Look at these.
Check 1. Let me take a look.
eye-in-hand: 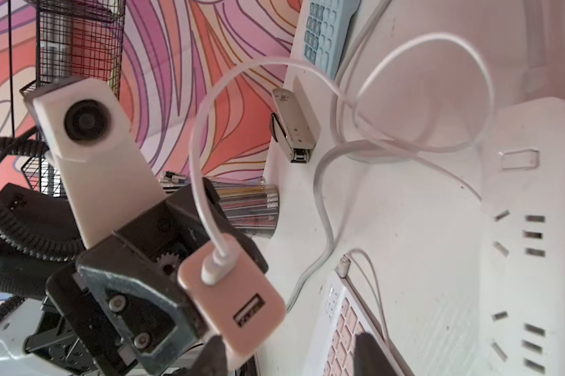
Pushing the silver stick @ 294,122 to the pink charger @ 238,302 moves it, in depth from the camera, closer
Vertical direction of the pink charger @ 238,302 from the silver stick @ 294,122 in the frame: down
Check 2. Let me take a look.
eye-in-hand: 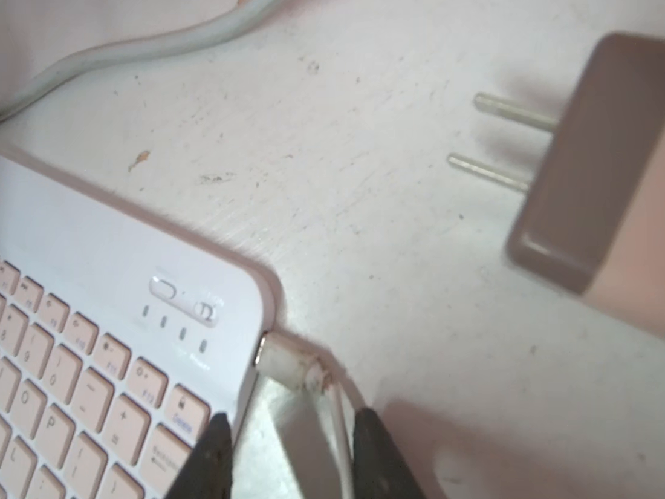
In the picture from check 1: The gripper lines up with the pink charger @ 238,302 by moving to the left.
